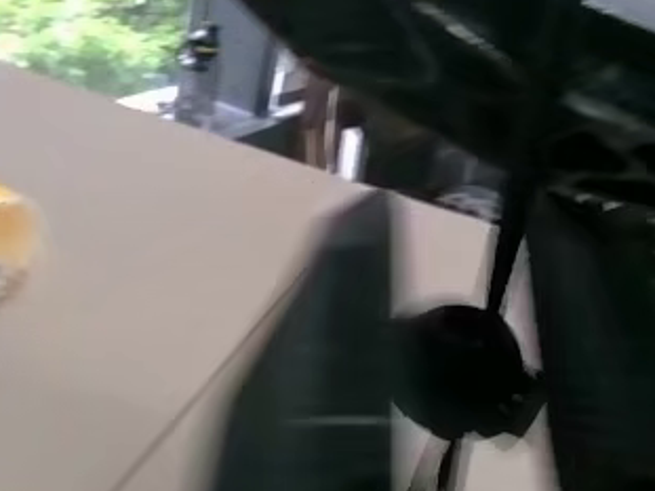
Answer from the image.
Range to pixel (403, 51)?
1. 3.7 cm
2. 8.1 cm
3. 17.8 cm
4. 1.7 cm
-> 2
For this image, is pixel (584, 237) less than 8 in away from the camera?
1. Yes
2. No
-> 1
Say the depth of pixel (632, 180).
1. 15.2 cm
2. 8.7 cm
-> 2
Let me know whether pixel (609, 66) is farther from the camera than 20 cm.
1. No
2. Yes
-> 1
